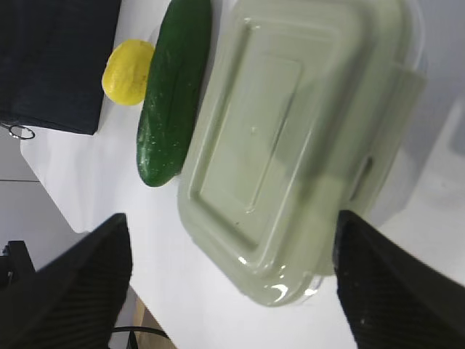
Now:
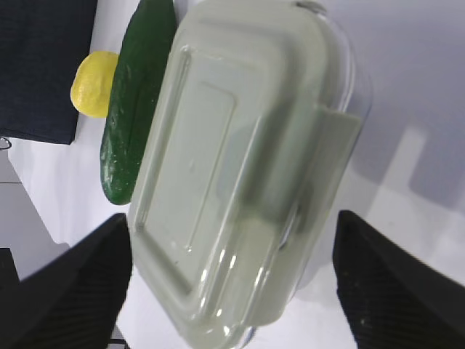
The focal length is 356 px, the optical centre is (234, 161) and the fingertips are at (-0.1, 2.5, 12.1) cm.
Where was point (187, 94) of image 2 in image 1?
[248, 66]
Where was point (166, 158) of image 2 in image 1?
[224, 127]
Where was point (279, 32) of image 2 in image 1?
out of view
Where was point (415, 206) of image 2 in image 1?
[463, 168]
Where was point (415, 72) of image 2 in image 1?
out of view
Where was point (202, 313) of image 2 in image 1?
[267, 267]
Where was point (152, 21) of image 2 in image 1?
[191, 8]
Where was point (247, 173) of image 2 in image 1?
[318, 131]
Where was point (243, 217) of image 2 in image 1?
[312, 175]
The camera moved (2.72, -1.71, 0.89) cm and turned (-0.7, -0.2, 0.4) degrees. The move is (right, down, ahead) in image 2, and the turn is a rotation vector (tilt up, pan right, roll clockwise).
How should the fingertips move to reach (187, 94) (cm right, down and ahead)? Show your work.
In image 1: (248, 66)
Lens distortion: small
With the camera's turn undone = (248, 66) rotated by (0.7, 0.2, -0.4) degrees = (249, 61)
Disparity in x = 249 - 187 = 62 px
Pixels from centre = 249 - 234 = 15 px
Depth = (focal length * move right - pixels from centre * move ahead) / disparity = (356 * 2.72 - 15 * 0.89) / 62 = (968.32 - 13.35) / 62 = 954.97 / 62 = 15.4 cm
Right of the camera = (x - centre x) * depth / focal length = (187 - 234) * 15.4 / 356 = -2.0 cm
Down from the camera = (y - centre y) * depth / focal length = (94 - 161) * 15.4 / 356 = -2.9 cm
Offset = (right, down, depth) - fingertips = (-2.0, -2.9, 15.4) - (-0.1, 2.5, 12.1) = (-1.9, -5.4, 3.3) cm
If I closed now, would that point be between the fingertips? no
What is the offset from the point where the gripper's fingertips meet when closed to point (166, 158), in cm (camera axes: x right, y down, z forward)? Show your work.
In image 1: (224, 127)
Lens distortion: small
With the camera's turn undone = (224, 127) rotated by (0.7, 0.2, -0.4) degrees = (225, 123)
Disparity in x = 225 - 166 = 59 px
Pixels from centre = 225 - 234 = -9 px
Depth = (focal length * move right - pixels from centre * move ahead) / disparity = (356 * 2.72 - (-9) * 0.89) / 59 = (968.32 - (-8.01)) / 59 = 976.33 / 59 = 16.5 cm
Right of the camera = (x - centre x) * depth / focal length = (166 - 234) * 16.5 / 356 = -3.2 cm
Down from the camera = (y - centre y) * depth / focal length = (158 - 161) * 16.5 / 356 = -0.1 cm
Offset = (right, down, depth) - fingertips = (-3.2, -0.1, 16.5) - (-0.1, 2.5, 12.1) = (-3.1, -2.6, 4.4) cm
If I closed now, would that point be between the fingertips? no
